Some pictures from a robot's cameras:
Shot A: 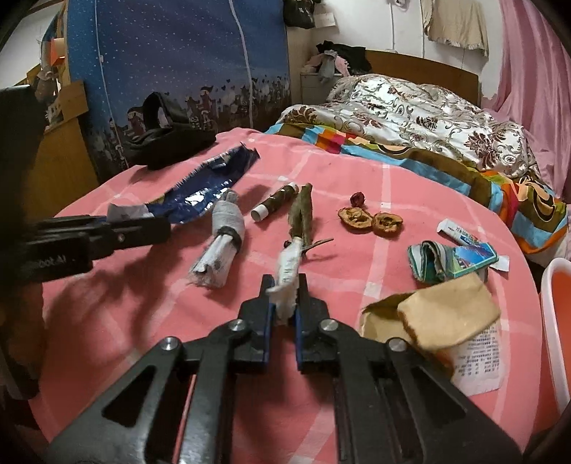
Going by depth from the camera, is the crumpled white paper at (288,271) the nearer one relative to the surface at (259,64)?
yep
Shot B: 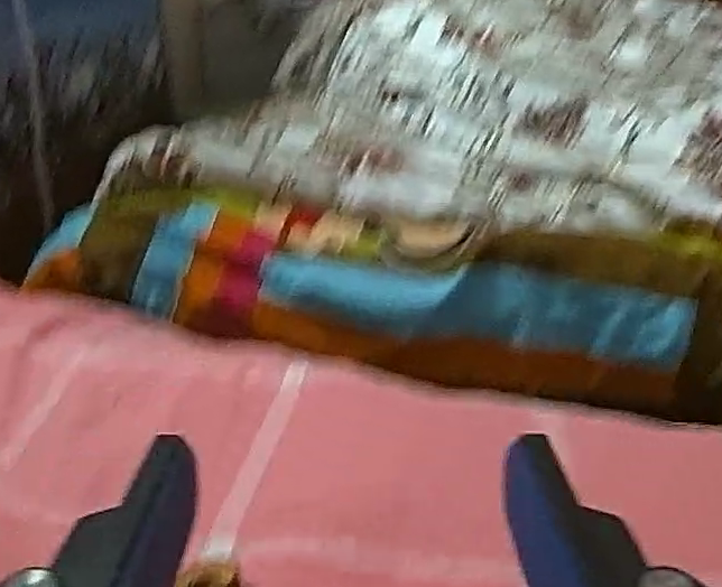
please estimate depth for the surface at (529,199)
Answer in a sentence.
From where the picture was taken, the surface at (529,199) is about 71.6 cm away.
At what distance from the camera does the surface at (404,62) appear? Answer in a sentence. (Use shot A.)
Relative to the camera, the surface at (404,62) sits at a depth of 155.3 cm.
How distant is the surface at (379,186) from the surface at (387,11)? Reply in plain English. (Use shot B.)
Straight-line distance, the surface at (387,11) to the surface at (379,186): 71.3 cm.
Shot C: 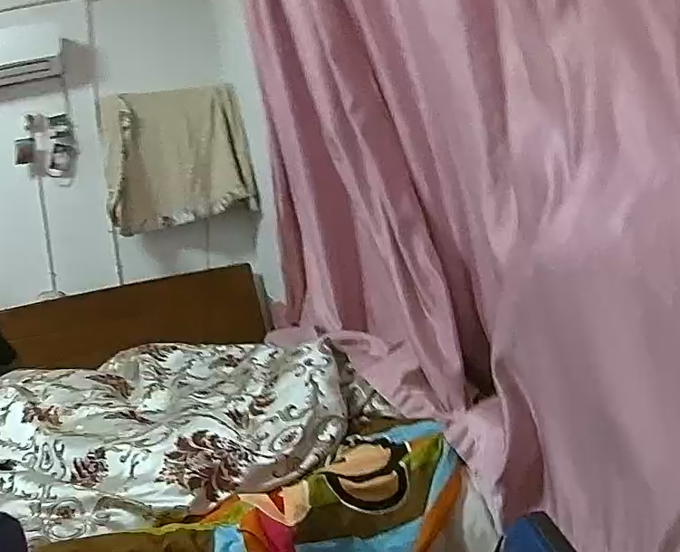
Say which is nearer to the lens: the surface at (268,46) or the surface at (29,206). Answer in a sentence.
Of the surface at (29,206) and the surface at (268,46), the one nearer the lens is the surface at (268,46).
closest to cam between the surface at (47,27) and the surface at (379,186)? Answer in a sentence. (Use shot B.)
Measured from the camera, the closer of the surface at (47,27) and the surface at (379,186) is the surface at (379,186).
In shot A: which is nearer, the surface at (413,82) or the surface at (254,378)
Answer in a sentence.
Of the surface at (413,82) and the surface at (254,378), nearest the camera position is the surface at (254,378).
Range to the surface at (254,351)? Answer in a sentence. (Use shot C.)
Seen from the camera, the surface at (254,351) lies at a depth of 179.7 cm.
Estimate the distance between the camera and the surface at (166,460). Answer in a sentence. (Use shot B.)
The estimated depth of the surface at (166,460) from the camera is 10.5 cm.
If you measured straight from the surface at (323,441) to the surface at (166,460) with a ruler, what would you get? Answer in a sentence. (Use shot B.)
The actual distance between the surface at (323,441) and the surface at (166,460) is close to 14.6 cm.
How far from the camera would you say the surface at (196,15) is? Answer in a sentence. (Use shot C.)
The camera is separated from the surface at (196,15) by 301.0 cm.
